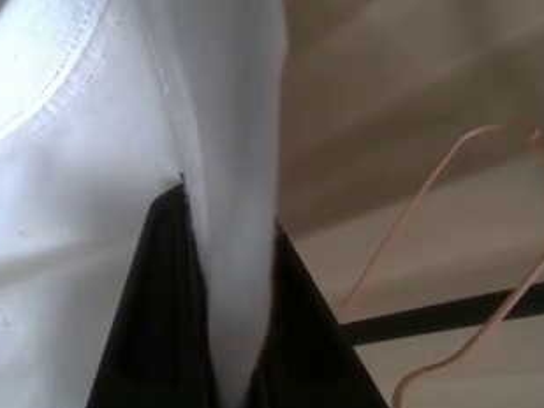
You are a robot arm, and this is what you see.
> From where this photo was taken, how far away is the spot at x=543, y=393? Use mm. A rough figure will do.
690 mm
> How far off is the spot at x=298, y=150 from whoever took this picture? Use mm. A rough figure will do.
753 mm
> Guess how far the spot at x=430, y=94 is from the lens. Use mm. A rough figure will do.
634 mm
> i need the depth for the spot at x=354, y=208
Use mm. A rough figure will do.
742 mm
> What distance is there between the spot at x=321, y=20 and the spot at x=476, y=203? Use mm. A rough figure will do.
260 mm
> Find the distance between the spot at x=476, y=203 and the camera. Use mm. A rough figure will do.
652 mm
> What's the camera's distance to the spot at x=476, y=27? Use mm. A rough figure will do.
585 mm
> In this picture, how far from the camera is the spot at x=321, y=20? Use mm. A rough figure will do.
659 mm
